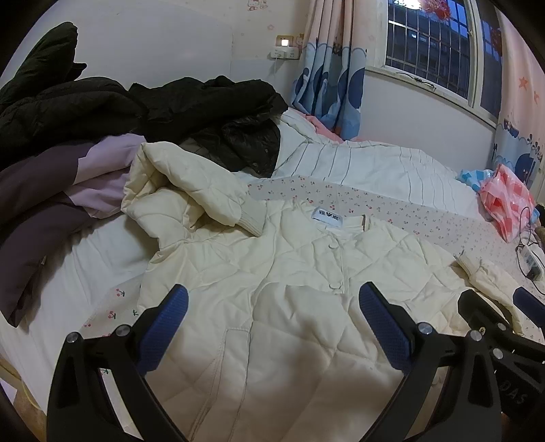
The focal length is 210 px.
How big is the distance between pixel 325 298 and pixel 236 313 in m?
0.099

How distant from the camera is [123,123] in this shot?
9.82 inches

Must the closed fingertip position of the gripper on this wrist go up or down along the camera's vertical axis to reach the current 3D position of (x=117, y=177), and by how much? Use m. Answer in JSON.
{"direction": "up", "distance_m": 0.106}

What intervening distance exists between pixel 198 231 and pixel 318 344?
221 millimetres

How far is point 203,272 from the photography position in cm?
25.0

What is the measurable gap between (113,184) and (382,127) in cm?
109.6

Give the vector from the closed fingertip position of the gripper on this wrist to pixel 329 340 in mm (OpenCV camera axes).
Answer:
(54, 73, 41)

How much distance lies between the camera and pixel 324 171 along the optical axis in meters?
0.641

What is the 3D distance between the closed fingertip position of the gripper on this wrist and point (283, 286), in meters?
0.114

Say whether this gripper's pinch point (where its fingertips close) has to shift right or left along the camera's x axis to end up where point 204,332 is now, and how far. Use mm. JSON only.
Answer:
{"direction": "left", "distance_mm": 69}

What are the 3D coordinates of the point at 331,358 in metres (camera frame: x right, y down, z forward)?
(0.053, 0.119, 0.157)

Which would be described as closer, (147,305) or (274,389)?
(274,389)

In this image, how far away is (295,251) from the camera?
30.7cm

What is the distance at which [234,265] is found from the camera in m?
0.266

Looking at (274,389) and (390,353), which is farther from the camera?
(274,389)

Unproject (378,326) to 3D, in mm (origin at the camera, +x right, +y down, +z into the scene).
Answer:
(52, 49, 86)

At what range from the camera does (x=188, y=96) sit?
495 mm

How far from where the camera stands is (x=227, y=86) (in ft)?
1.684

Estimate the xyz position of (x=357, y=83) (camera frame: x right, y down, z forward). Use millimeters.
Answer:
(374, -632, 712)

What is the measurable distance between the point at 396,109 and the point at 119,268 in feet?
3.888

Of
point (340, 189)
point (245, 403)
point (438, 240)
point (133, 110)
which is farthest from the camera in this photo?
point (340, 189)

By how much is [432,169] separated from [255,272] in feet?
2.815

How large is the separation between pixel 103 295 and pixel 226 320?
6.60 inches

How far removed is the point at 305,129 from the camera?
0.794 m

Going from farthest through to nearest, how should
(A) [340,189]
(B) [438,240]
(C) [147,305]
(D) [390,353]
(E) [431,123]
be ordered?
(E) [431,123] > (A) [340,189] > (B) [438,240] > (C) [147,305] > (D) [390,353]

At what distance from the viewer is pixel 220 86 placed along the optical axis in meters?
0.577

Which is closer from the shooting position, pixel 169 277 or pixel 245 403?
pixel 245 403
